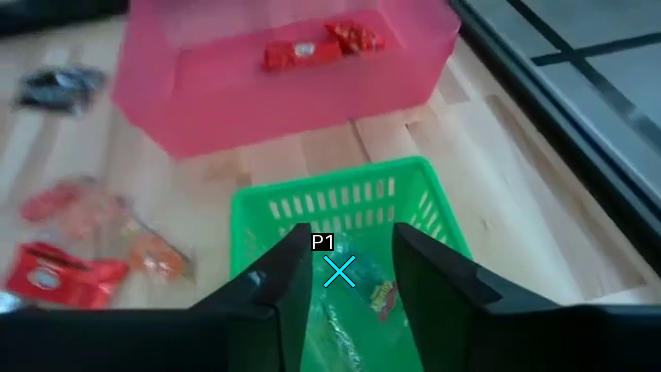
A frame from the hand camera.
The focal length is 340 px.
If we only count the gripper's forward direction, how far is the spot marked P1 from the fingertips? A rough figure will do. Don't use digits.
Eight centimetres.
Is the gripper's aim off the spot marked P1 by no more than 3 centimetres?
Nope.
